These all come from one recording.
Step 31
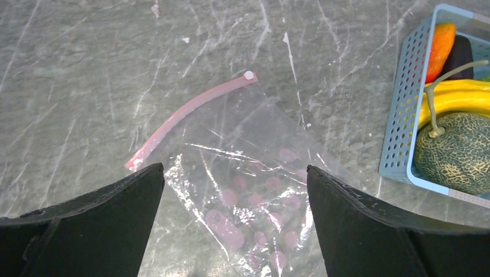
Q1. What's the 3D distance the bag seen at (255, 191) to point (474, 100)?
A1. 0.349 m

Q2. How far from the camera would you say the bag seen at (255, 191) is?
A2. 0.404 m

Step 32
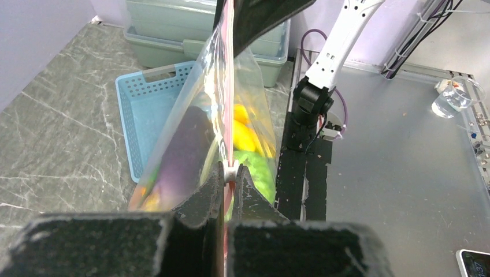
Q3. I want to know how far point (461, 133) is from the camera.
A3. 0.687 m

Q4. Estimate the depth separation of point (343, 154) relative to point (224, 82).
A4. 0.468 m

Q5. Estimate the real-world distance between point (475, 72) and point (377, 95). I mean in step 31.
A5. 0.197 m

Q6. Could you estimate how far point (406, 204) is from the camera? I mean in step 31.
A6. 0.422 m

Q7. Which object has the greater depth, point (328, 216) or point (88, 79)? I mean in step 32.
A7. point (88, 79)

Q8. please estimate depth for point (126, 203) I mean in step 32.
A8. 0.522 m

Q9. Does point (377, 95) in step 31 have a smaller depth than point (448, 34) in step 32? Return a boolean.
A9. true

